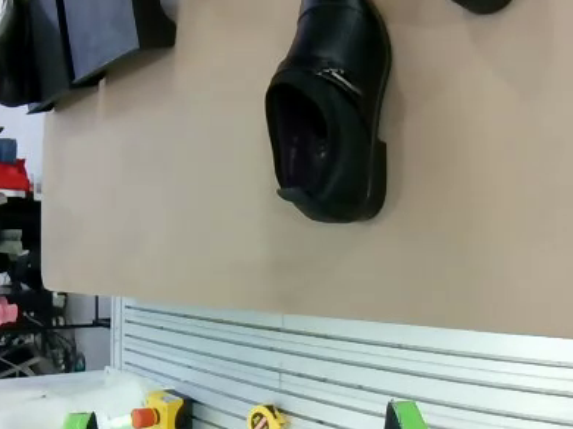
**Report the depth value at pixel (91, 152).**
The distance from the camera to pixel (91, 152) is 925 millimeters.

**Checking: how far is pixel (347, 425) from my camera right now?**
Judging by eye, pixel (347, 425) is 666 millimeters from the camera.

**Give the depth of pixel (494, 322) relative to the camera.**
Pixel (494, 322) lies at roughly 411 millimeters from the camera.

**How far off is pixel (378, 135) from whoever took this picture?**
The z-distance from the camera to pixel (378, 135) is 505 millimeters.

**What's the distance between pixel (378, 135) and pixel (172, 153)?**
Pixel (172, 153) lies at a distance from pixel (378, 135) of about 341 millimeters.

